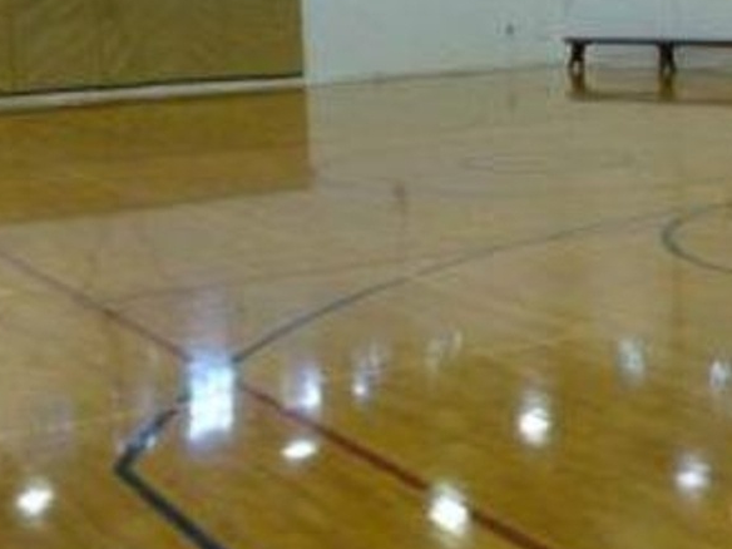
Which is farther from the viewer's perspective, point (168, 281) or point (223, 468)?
point (168, 281)

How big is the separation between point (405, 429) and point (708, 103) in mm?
11877

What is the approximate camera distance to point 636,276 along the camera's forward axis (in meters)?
7.22

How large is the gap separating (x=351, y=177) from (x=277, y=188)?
25.9 inches

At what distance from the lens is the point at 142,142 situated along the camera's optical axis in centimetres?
1483

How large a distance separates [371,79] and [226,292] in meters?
15.3

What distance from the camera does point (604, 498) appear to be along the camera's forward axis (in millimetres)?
4212

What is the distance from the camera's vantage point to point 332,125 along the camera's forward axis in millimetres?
15507

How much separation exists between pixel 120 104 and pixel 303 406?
584 inches

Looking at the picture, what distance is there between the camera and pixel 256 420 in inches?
205

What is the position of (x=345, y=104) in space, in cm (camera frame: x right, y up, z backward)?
(-23, 192, -1823)

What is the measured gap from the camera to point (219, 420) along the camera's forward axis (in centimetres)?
523

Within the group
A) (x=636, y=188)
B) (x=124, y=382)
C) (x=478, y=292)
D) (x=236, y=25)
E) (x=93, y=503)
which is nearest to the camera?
(x=93, y=503)

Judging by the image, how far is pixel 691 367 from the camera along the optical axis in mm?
5525

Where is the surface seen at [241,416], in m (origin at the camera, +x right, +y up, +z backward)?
(-0.40, -0.46, -5.26)

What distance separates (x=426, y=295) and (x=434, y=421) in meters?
2.07

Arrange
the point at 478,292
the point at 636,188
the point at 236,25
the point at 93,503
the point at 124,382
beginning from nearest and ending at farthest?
the point at 93,503, the point at 124,382, the point at 478,292, the point at 636,188, the point at 236,25

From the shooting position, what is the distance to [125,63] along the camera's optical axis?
20880 millimetres

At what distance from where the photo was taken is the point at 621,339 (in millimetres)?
6028

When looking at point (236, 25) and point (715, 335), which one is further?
point (236, 25)

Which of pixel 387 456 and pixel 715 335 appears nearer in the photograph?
pixel 387 456

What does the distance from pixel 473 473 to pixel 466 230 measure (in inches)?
172

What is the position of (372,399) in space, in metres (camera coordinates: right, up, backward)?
(0.02, -0.41, -5.38)
